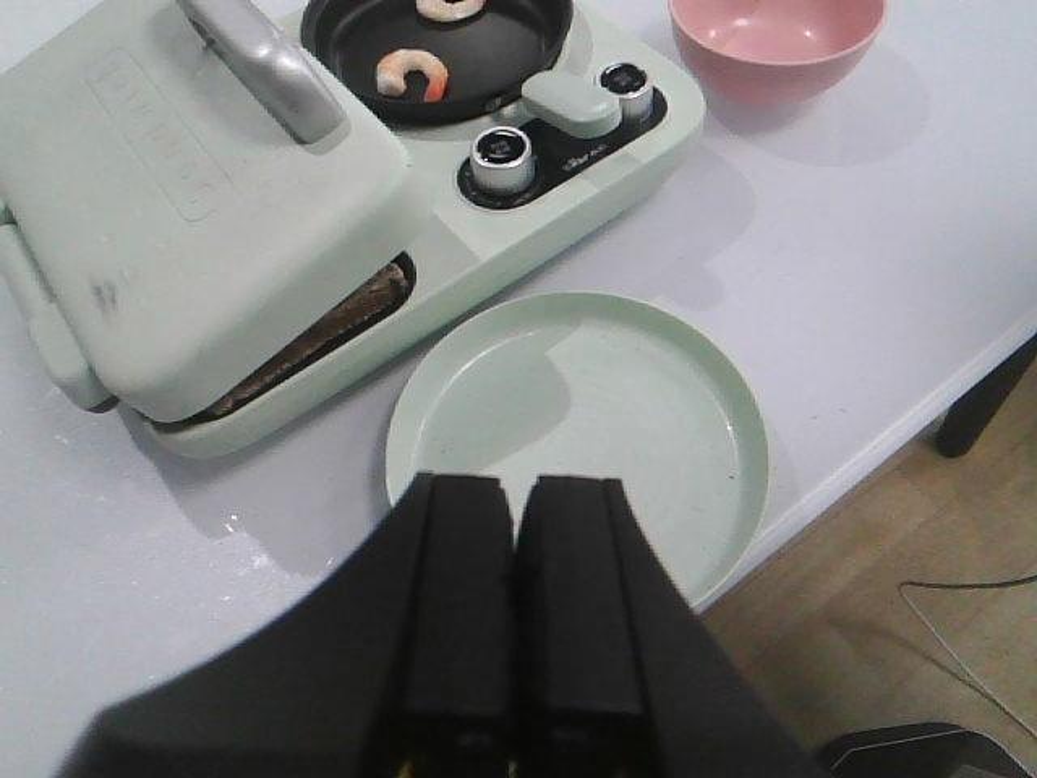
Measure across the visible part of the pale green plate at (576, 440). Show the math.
True size ≈ 18.3 cm
Edge pixels: (417, 368), (768, 488)
Size in the image = √((768 - 417)² + (488 - 368)²) = 371 px
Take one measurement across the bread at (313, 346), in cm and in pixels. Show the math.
True size ≈ 11.5 cm
Edge pixels: (221, 417), (414, 269)
Size in the image = √((414 - 221)² + (417 - 269)²) = 243 px
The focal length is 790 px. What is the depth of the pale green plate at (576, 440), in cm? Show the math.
Depth = focal length · true size / size in the image = 790 · 18.3 / 371 = 39.0 cm
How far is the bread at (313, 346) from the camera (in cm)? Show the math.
Depth = focal length · true size / size in the image = 790 · 11.5 / 243 = 37.4 cm
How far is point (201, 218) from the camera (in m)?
0.349
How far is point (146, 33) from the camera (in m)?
0.415
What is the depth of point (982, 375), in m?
0.416
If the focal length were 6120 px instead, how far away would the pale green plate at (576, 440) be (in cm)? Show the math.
Depth = focal length · true size / size in the image = 6120 · 18.3 / 371 = 301.9 cm
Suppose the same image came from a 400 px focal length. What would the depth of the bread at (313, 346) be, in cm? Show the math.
Depth = focal length · true size / size in the image = 400 · 11.5 / 243 = 18.9 cm
